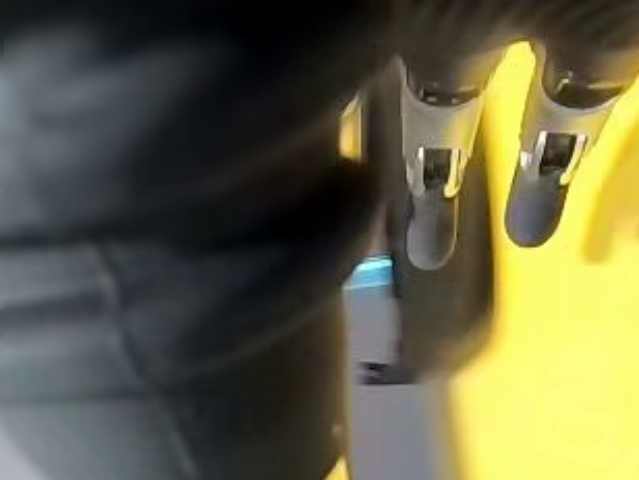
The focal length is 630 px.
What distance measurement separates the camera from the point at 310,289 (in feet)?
0.216

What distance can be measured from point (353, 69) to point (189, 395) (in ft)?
0.123

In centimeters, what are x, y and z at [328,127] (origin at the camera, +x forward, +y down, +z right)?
(6.3, -1.0, 0.1)

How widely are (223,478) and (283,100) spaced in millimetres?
46

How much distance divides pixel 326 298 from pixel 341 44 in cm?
2.6

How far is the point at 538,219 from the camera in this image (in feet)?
0.550

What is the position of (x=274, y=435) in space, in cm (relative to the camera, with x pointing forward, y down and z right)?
(7.6, 2.4, -0.6)

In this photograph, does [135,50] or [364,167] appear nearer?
[135,50]

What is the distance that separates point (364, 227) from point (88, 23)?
0.032m

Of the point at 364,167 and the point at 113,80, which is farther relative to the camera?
the point at 364,167

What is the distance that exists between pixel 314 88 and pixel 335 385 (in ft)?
0.131

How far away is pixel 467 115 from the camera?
15.7 centimetres

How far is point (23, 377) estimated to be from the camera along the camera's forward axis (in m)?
0.066

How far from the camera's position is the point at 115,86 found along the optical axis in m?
0.053

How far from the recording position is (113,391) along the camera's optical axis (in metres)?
0.067

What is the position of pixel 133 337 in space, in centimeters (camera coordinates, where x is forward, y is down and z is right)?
(6.3, 1.0, -1.8)

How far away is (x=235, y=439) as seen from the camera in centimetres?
7.3

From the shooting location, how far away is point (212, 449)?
0.239 feet

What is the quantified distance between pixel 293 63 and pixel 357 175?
1.5cm

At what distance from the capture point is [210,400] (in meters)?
0.069
